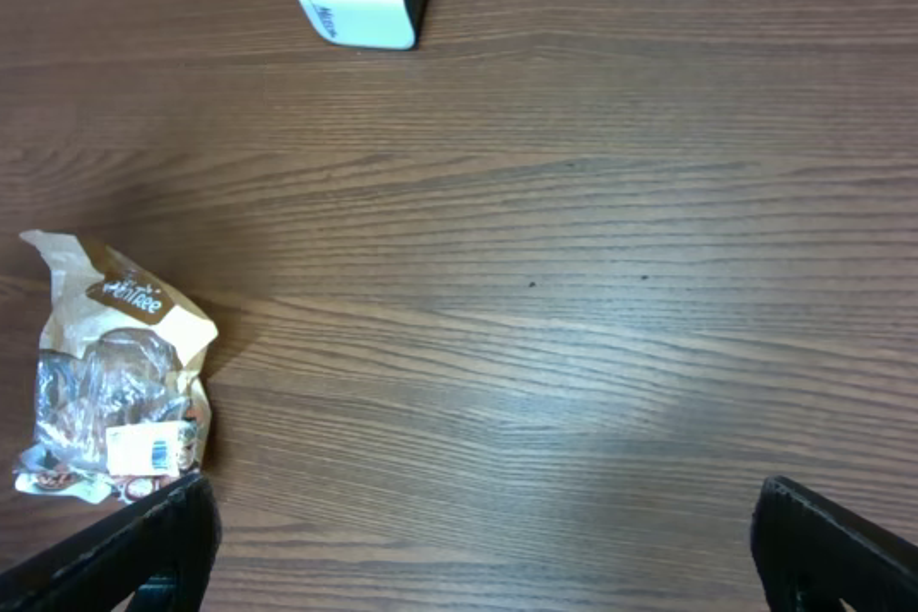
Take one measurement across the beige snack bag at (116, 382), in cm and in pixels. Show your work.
True size ≈ 17.6 cm
Endpoints: (114, 493), (119, 254)
Apparent size = √((119 - 114)² + (493 - 254)²) = 239 px
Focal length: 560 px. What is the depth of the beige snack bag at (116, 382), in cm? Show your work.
Distance = focal length · true size / apparent size = 560 · 17.6 / 239 = 41.2 cm
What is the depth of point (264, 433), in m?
0.423
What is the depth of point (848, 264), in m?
0.355
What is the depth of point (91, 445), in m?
0.398
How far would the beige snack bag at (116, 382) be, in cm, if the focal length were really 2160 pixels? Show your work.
Distance = focal length · true size / apparent size = 2160 · 17.6 / 239 = 159.1 cm
